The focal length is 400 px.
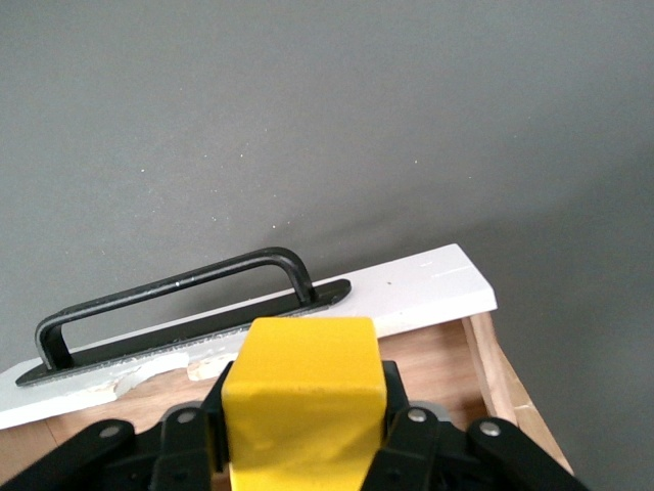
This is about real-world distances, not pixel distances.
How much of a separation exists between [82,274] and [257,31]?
0.278 meters

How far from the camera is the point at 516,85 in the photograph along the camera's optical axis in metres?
0.307

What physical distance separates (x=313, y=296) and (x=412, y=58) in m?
0.216

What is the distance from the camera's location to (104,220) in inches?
14.37

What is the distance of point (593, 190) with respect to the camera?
1.057ft

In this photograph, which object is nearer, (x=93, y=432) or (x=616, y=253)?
(x=93, y=432)

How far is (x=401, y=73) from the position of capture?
1.025 ft

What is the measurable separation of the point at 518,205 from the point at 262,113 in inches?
8.98

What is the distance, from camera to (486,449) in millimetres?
100

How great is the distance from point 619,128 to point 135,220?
417 millimetres

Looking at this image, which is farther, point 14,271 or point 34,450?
point 14,271

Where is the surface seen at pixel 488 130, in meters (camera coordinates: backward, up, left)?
(-0.318, 0.094, -0.129)

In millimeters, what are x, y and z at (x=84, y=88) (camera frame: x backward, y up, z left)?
(-337, 136, 211)

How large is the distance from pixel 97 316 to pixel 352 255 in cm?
26.0

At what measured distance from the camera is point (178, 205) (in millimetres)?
355

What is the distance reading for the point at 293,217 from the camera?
35.0cm

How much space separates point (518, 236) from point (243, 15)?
0.951ft

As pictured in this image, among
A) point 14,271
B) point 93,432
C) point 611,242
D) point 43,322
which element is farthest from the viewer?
point 14,271

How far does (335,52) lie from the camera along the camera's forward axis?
0.313 meters

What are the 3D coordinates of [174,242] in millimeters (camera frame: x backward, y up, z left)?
(-365, 4, 144)

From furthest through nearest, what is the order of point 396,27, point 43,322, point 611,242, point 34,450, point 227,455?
point 611,242 → point 396,27 → point 34,450 → point 43,322 → point 227,455

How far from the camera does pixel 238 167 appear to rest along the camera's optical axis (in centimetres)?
34.2

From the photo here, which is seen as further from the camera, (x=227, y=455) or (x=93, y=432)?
(x=227, y=455)
